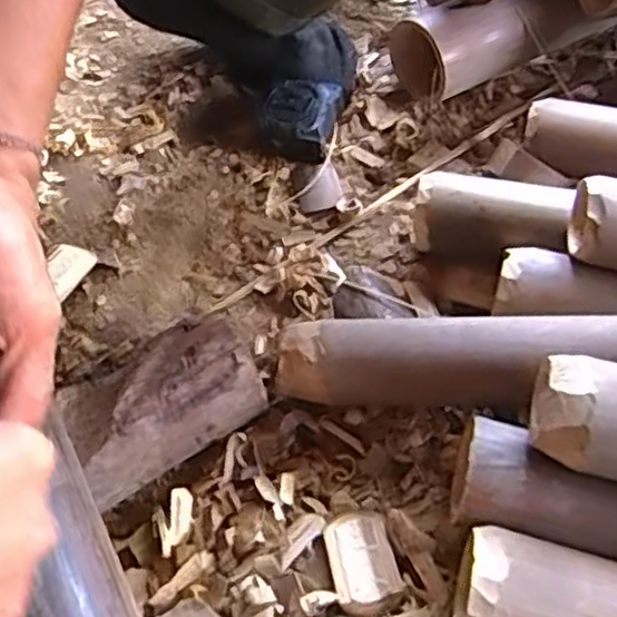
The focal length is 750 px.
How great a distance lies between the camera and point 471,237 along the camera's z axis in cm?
50.9

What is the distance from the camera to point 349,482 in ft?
1.50

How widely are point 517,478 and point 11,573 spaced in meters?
0.24

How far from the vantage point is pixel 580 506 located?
388mm

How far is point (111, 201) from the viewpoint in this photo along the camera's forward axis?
22.60 inches

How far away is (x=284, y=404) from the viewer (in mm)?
473

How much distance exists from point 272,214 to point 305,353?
149 mm

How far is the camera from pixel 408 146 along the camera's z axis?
588 millimetres

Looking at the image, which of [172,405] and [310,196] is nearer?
[172,405]

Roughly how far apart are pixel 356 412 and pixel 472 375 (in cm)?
8.0

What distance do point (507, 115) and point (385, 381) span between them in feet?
0.95

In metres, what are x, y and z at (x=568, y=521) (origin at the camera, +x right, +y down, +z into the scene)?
(0.126, 0.101, 0.387)

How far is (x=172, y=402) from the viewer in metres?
0.43

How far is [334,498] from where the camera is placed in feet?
1.49

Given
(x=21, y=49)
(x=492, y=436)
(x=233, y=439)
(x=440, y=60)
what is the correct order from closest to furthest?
(x=21, y=49) < (x=492, y=436) < (x=233, y=439) < (x=440, y=60)

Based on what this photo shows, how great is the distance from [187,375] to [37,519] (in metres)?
0.19

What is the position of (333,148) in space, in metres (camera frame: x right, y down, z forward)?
(0.020, -0.130, 0.597)

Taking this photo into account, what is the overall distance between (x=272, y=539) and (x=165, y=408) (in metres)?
0.09

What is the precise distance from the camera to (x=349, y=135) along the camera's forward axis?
601mm

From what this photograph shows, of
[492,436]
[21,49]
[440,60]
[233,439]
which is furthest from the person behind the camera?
[440,60]

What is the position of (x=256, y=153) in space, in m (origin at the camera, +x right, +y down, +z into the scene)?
(-0.042, -0.126, 0.598)

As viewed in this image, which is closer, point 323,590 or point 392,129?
point 323,590
